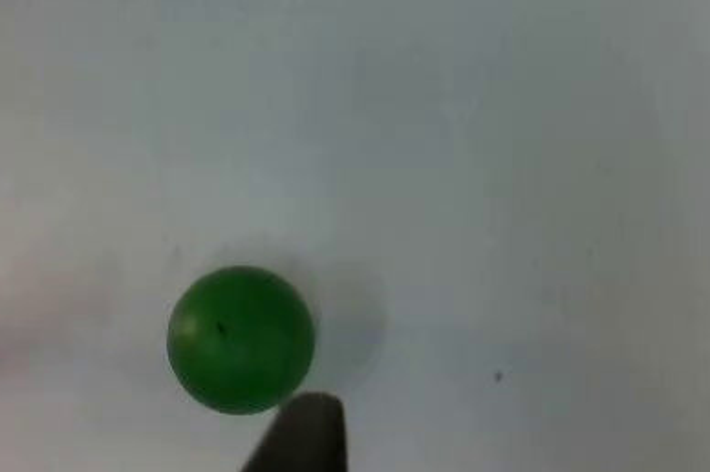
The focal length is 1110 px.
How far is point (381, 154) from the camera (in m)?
0.37
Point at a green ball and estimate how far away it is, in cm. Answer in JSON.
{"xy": [242, 322], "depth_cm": 32.0}
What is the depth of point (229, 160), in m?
0.38
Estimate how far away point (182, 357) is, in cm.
32.1
